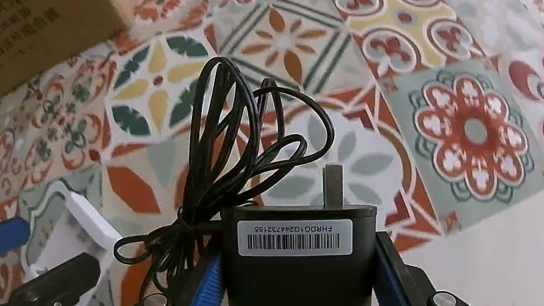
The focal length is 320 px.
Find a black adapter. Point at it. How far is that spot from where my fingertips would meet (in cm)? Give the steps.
Where the fingertips would meet: pixel (301, 246), depth: about 12.9 cm
Black adapter: pixel (295, 266), depth: about 9.9 cm
Forward = object depth - fingertip depth = 9.9 - 12.9 = -3.0 cm
Right of the fingertips: about -0.2 cm
Down from the fingertips: about -0.2 cm
Straight-line distance = sqrt(forward^2 + right^2 + down^2) = sqrt((-3.0)^2 + (-0.2)^2 + (-0.2)^2) = 3.0 cm
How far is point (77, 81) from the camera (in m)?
0.211
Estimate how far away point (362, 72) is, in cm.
18.8
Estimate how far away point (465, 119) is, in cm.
17.1
